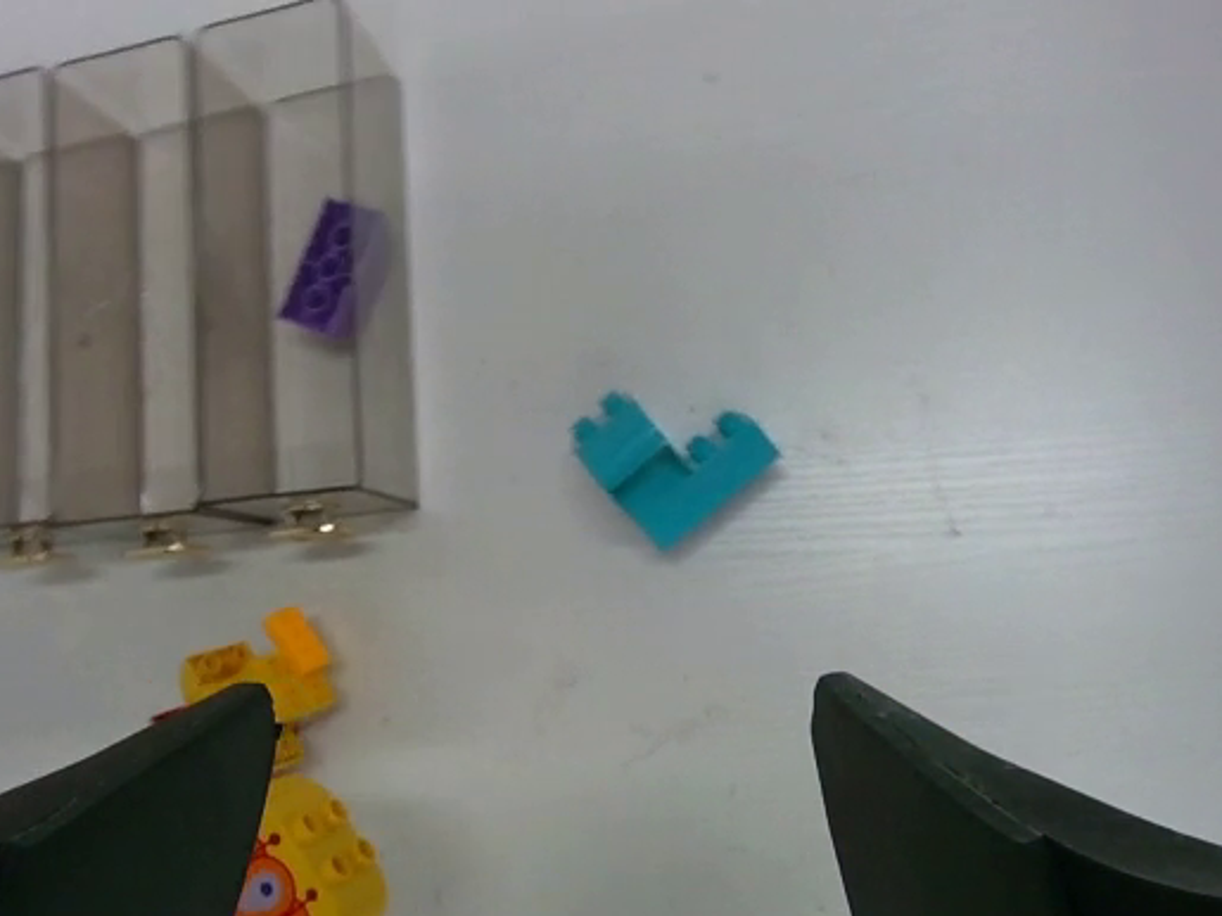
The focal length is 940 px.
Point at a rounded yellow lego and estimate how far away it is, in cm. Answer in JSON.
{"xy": [314, 900], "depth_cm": 29.0}
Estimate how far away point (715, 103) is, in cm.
42.4
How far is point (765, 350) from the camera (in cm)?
41.2
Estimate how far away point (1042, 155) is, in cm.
38.8
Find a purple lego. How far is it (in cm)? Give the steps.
Location: (345, 262)
Endpoints: (316, 334), (367, 209)
Size in pixels = sqrt((367 - 316)^2 + (334 - 209)^2) = 135 px
Physical size: about 6.3 cm
Depth = focal length * physical size / size in pixels = 940 * 6.3 / 135 = 43.9 cm
